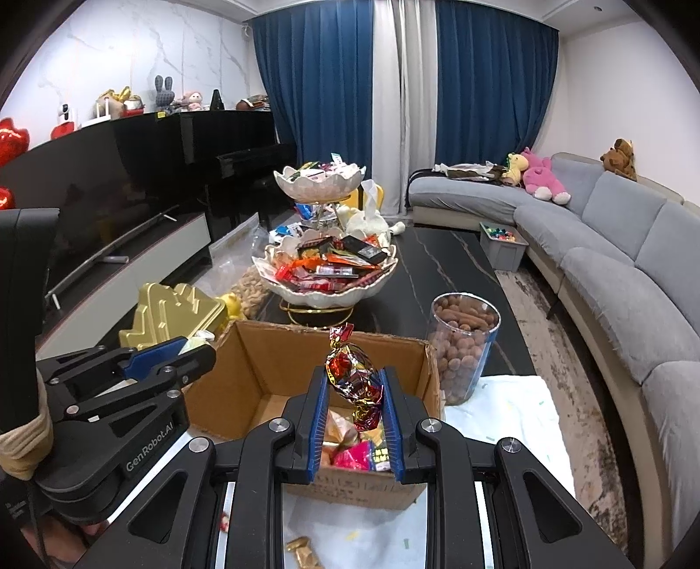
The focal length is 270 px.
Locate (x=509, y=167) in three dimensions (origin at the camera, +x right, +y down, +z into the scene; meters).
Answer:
(1.391, -1.197, 1.901)

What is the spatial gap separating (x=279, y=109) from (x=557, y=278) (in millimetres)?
2742

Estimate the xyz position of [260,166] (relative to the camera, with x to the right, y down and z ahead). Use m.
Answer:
(-0.724, -1.040, 1.813)

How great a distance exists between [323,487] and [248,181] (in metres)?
2.08

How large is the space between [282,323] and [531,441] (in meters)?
0.51

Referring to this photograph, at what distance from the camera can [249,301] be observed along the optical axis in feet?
1.86

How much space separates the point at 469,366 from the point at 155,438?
0.34 meters

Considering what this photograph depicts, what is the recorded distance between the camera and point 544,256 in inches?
45.75

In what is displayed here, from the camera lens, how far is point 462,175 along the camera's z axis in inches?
68.25

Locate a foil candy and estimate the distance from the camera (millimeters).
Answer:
(357,381), 107 millimeters

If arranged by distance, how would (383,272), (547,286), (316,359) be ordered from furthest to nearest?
1. (547,286)
2. (383,272)
3. (316,359)

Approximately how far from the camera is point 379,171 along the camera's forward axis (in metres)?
2.29

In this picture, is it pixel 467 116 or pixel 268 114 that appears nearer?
pixel 467 116

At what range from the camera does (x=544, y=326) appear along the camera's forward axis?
3.558 ft

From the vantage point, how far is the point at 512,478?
5.0 centimetres

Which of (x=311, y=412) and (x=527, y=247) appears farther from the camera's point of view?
(x=527, y=247)

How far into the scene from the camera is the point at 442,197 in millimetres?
1640

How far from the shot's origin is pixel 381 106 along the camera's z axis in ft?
6.36
